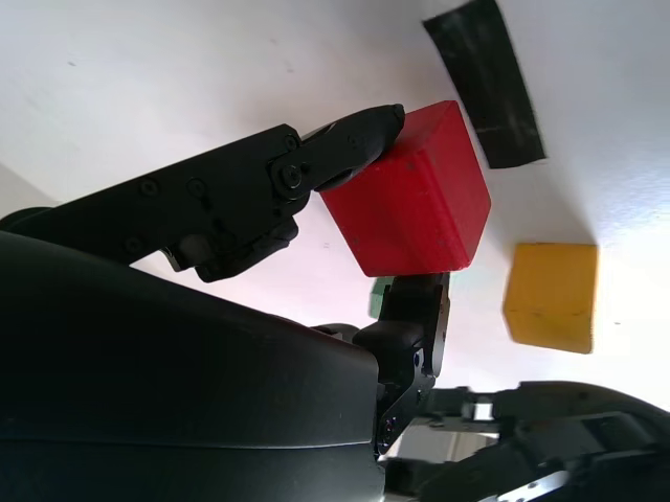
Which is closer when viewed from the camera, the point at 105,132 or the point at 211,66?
the point at 211,66

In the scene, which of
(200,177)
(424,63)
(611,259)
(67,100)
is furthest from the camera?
(67,100)

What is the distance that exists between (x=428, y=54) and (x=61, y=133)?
292mm

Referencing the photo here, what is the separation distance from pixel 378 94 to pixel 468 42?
0.160ft

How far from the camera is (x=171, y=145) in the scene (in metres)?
0.288

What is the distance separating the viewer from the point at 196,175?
0.274 feet

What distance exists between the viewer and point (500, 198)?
0.230 m

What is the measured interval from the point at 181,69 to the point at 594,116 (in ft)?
0.692

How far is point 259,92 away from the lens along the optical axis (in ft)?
0.738

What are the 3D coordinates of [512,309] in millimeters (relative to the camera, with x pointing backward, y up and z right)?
(-238, -33, 98)

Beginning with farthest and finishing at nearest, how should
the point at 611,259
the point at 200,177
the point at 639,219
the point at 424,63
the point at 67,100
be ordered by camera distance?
the point at 67,100
the point at 611,259
the point at 639,219
the point at 424,63
the point at 200,177

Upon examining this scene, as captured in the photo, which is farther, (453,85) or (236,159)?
(453,85)

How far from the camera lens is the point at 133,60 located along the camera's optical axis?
236 millimetres

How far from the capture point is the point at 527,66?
168 millimetres

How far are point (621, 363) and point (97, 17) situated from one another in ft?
1.425

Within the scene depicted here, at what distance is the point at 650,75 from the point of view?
15.5 centimetres

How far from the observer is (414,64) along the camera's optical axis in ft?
0.599

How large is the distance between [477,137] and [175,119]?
188 millimetres

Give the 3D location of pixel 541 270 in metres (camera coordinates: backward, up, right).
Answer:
(-0.242, -0.011, 0.117)

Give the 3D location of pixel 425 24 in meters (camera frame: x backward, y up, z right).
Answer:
(-0.167, 0.093, 0.033)

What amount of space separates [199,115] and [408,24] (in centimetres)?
14.6

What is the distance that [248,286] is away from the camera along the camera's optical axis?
17.35 inches

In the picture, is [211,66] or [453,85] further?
[211,66]
